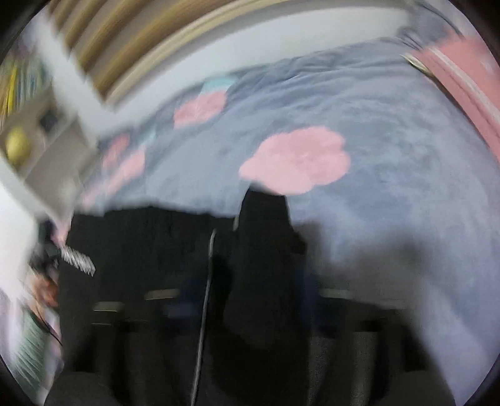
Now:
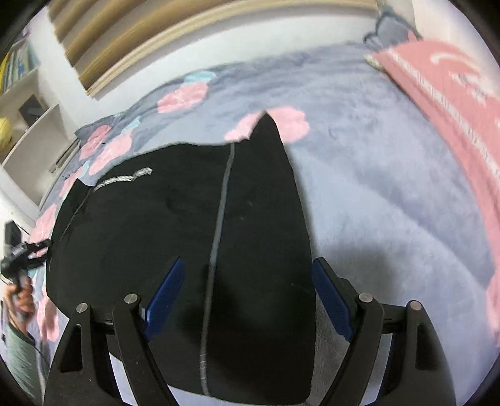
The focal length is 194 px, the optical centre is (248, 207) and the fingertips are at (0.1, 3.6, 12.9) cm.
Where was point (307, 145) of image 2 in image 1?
[347, 193]
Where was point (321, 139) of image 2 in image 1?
[365, 183]
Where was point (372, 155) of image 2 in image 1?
[431, 213]
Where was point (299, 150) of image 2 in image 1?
[335, 202]
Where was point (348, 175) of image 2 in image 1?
[398, 251]
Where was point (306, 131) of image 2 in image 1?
[345, 169]
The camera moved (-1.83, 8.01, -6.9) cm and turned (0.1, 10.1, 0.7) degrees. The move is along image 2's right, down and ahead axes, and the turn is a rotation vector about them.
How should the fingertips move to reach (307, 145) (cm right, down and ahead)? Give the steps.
Same point in image 1: (347, 193)
Lens distortion: too large to triangulate
Depth ≈ 27.9 cm
Right of the camera ≈ 9.2 cm
Down from the camera ≈ -9.8 cm
Offset = (right, down, depth) - fingertips = (9.2, -9.8, 27.9) - (0.1, 3.6, 12.9) = (9.1, -13.4, 15.0) cm
Between the fingers? no
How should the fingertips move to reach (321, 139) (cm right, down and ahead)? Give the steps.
Same point in image 1: (365, 183)
Lens distortion: too large to triangulate
Depth ≈ 27.9 cm
Right of the camera ≈ 11.6 cm
Down from the camera ≈ -10.9 cm
Offset = (right, down, depth) - fingertips = (11.6, -10.9, 27.9) - (0.1, 3.6, 12.9) = (11.5, -14.5, 15.0) cm
Between the fingers? no
